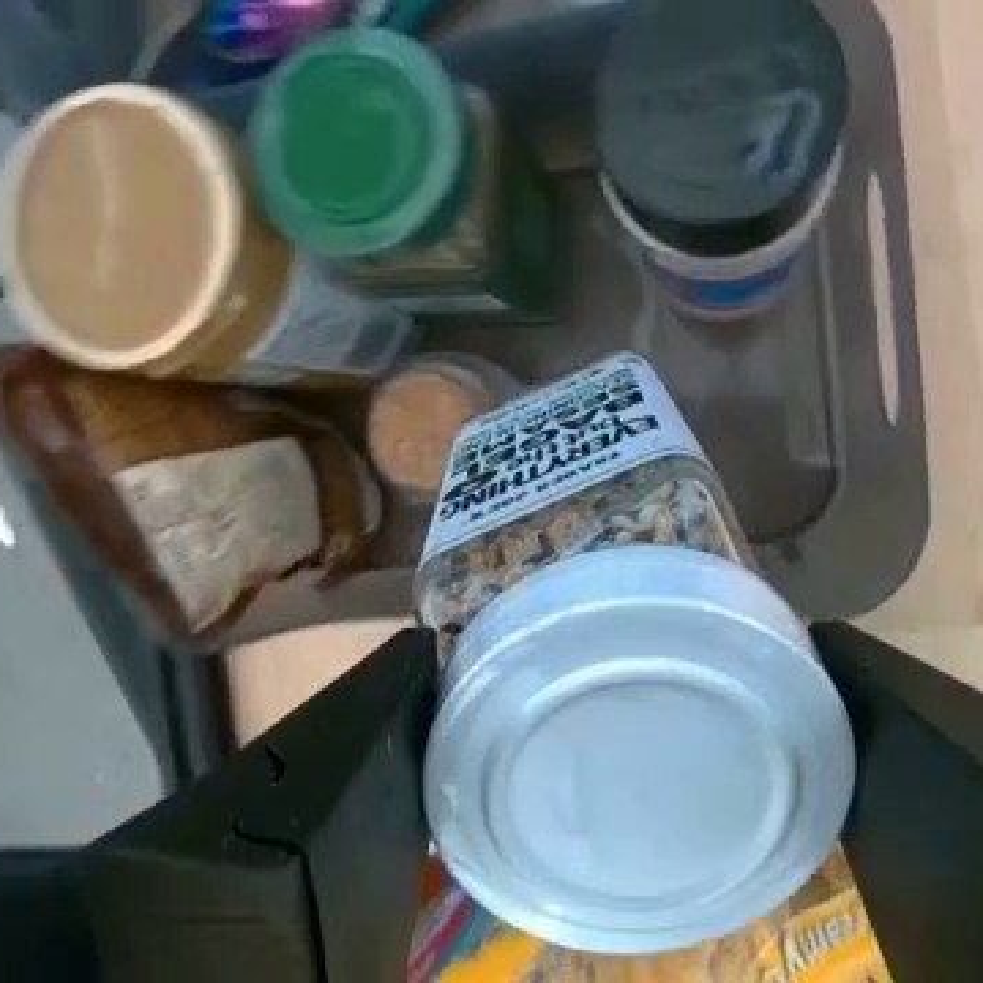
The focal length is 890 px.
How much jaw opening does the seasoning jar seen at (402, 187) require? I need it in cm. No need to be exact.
5 centimeters
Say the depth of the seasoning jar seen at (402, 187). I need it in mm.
178 millimeters
